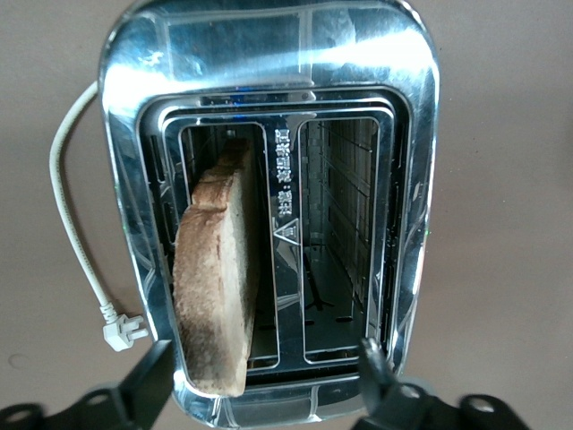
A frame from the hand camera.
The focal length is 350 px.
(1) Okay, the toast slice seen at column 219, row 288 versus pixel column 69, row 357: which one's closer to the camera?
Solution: The toast slice seen at column 219, row 288, I think.
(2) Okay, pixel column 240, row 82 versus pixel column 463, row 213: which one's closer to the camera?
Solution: Pixel column 240, row 82, I think.
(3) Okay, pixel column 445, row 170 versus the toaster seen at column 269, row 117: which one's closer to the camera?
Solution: The toaster seen at column 269, row 117, I think.
